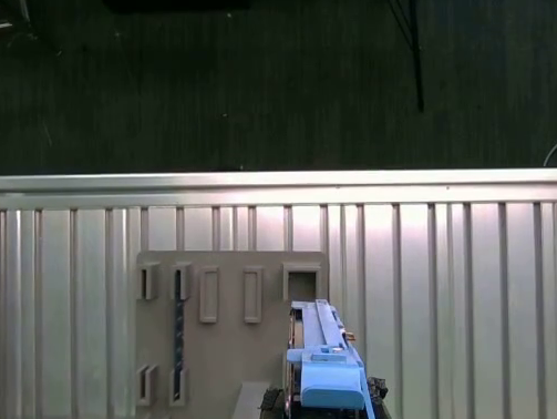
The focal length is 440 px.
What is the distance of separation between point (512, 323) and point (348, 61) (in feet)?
3.366

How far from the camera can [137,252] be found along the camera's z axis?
48.6cm

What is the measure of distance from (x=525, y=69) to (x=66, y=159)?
1.416 meters

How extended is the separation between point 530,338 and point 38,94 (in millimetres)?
1422

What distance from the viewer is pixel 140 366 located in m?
0.473

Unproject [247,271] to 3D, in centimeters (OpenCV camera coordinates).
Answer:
(-3.3, 6.6, 46.7)

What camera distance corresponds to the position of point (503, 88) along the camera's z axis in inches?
51.63

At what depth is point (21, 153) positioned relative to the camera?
4.402 ft

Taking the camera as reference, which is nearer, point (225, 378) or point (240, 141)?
point (225, 378)

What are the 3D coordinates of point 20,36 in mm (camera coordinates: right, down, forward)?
(-778, -522, 1358)

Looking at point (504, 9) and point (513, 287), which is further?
point (504, 9)

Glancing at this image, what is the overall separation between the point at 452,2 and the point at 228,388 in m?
1.329

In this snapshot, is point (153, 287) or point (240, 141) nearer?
point (153, 287)

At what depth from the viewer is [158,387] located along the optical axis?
46.7 centimetres

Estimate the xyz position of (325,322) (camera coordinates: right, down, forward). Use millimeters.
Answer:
(22, 52, 200)

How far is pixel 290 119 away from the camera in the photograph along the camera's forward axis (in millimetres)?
1317

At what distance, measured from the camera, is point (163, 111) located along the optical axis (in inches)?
52.46

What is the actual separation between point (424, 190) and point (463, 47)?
3.419 feet

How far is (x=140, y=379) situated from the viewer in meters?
0.451

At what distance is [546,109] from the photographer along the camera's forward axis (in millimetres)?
1305

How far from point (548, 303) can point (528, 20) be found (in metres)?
1.191
